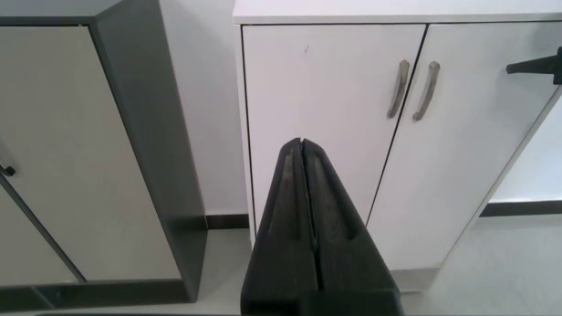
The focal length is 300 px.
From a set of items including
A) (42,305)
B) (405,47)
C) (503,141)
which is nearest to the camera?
(405,47)

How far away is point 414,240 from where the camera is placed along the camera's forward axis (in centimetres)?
68.4

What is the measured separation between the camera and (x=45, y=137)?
1.506 feet

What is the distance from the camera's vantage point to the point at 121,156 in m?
0.49

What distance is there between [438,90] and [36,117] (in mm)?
610

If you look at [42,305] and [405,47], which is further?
[42,305]

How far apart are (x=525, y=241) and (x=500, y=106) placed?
750mm

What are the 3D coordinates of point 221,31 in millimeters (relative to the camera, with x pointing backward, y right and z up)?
(-632, -128, 270)

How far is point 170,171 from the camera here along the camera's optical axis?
25.17 inches

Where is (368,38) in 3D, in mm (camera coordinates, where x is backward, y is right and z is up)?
(-398, 117, 160)

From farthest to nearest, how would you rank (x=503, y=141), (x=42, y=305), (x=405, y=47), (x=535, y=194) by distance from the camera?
(x=535, y=194), (x=42, y=305), (x=503, y=141), (x=405, y=47)

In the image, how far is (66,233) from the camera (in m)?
0.60

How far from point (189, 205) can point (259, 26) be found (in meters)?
0.54

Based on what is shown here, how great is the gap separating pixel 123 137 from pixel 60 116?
0.09 m

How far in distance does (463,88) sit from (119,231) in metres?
0.68

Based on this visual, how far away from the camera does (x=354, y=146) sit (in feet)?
1.66

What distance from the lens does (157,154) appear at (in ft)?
1.87

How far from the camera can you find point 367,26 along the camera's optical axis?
390 millimetres

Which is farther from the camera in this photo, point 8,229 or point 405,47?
point 8,229

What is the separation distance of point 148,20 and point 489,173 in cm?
69.9

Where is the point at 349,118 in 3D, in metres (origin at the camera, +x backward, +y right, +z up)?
(-0.471, 0.109, 0.063)

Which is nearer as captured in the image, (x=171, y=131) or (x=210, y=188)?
(x=171, y=131)

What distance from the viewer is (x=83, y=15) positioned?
1.203 ft
